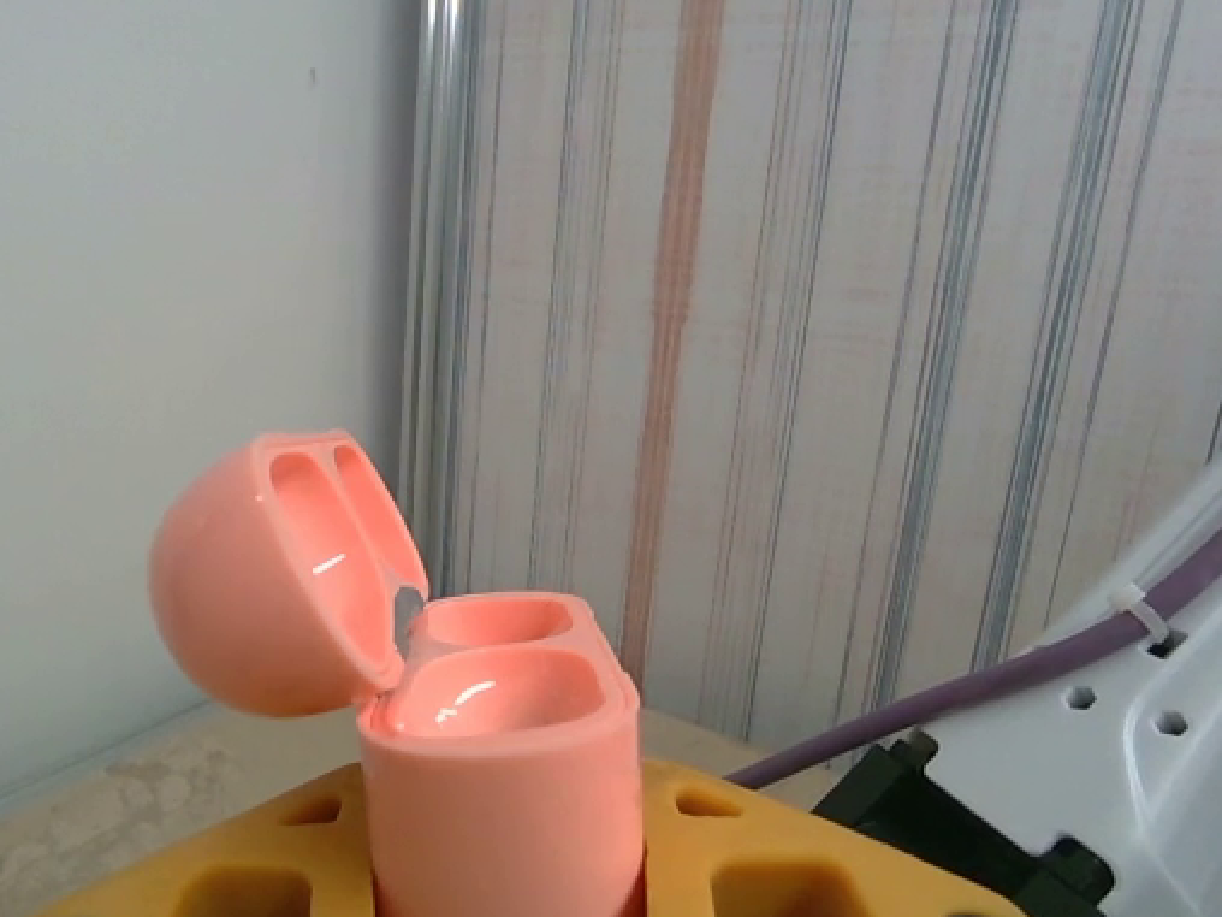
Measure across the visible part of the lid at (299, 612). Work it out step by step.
True size ≈ 2.0 cm
Edge pixels: (224, 461), (345, 705)
Size in the image = sqrt((345 - 224)^2 + (705 - 461)^2) = 272 px
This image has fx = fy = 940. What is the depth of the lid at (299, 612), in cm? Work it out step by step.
Depth = focal length * true size / size in the image = 940 * 2.0 / 272 = 6.9 cm
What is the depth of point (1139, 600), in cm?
22.7
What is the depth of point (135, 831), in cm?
61.5
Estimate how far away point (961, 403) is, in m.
0.72
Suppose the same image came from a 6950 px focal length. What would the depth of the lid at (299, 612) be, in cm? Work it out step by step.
Depth = focal length * true size / size in the image = 6950 * 2.0 / 272 = 51.1 cm
